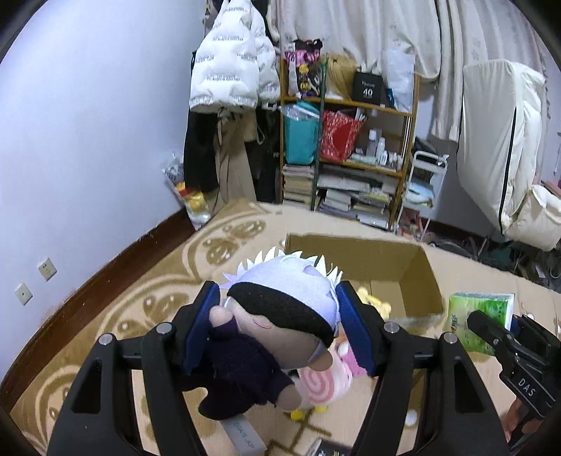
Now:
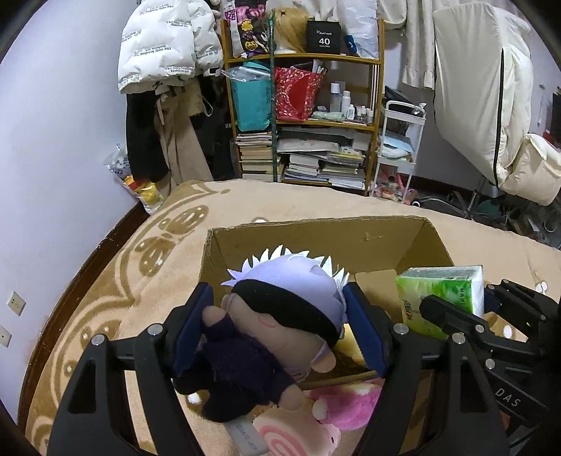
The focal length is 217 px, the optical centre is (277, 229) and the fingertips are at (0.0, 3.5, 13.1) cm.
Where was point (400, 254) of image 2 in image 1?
[400, 273]
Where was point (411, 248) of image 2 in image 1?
[407, 270]
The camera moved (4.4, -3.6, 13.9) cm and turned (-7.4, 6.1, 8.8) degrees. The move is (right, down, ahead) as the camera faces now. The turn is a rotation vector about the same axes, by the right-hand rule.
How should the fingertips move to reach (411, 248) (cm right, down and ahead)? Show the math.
Same point in image 1: (407, 270)
Lens distortion: too large to triangulate
Depth ≈ 24.6 cm
Right of the camera ≈ 17.7 cm
Down from the camera ≈ 2.6 cm
From the fingertips = (right, down, depth) - fingertips = (17.7, 2.6, 24.6) - (0.0, 3.5, 13.1) = (17.7, -0.9, 11.5) cm
Is that point where the fingertips would close? no
